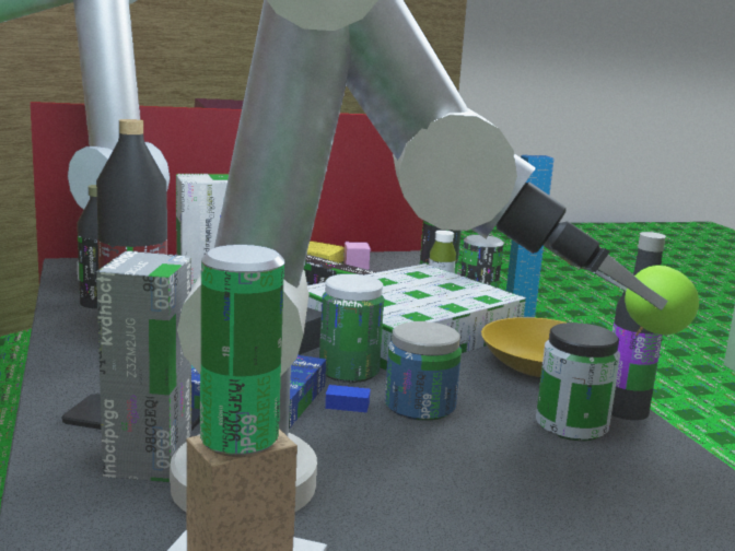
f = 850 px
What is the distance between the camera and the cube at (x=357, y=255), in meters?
1.613

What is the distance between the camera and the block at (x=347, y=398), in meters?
1.025

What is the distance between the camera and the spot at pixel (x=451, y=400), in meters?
1.018

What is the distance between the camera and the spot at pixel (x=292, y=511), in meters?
0.603

